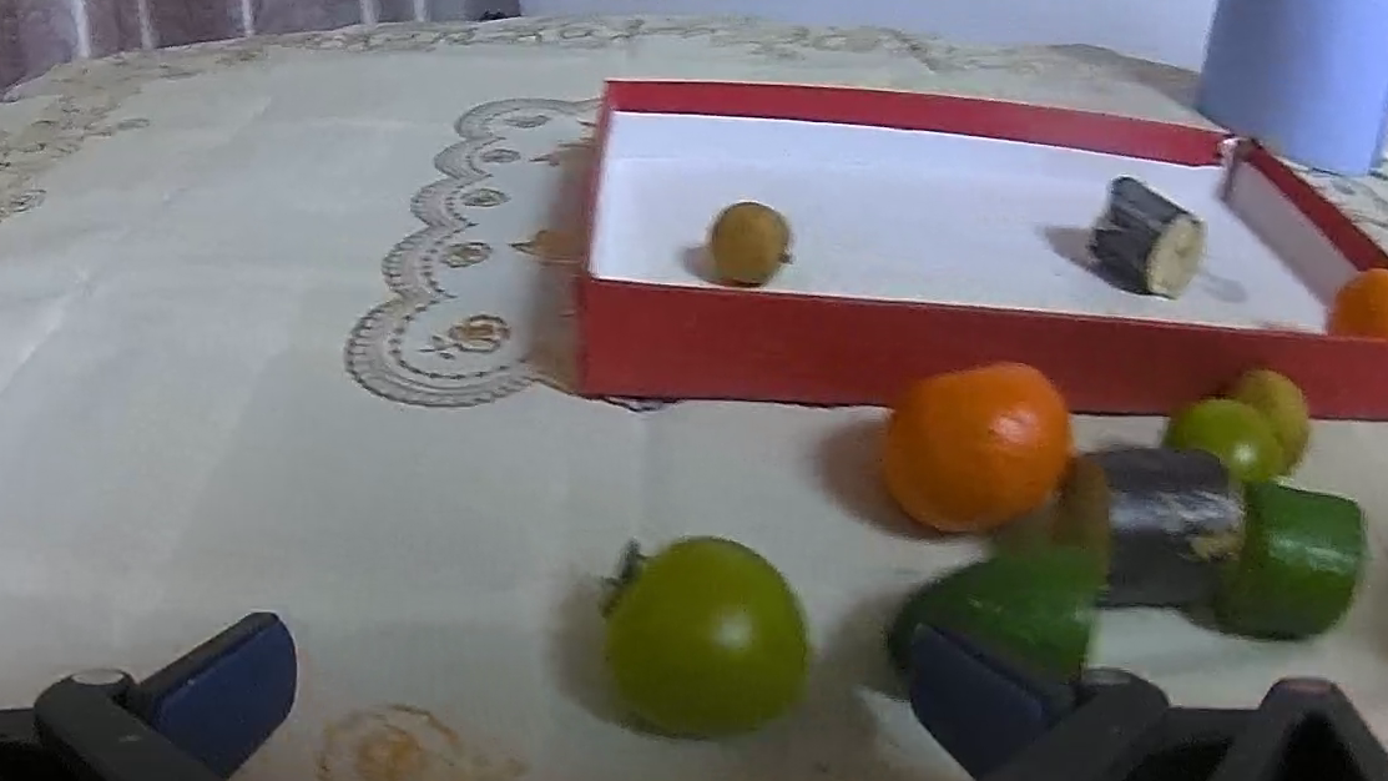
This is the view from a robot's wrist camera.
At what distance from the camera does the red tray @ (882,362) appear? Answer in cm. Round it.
24 cm
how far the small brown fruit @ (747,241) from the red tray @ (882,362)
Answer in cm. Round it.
7 cm
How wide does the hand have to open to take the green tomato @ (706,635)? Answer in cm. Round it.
4 cm
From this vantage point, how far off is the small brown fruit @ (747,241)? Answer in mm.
286 mm
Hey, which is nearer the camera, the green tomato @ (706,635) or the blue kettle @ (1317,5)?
The green tomato
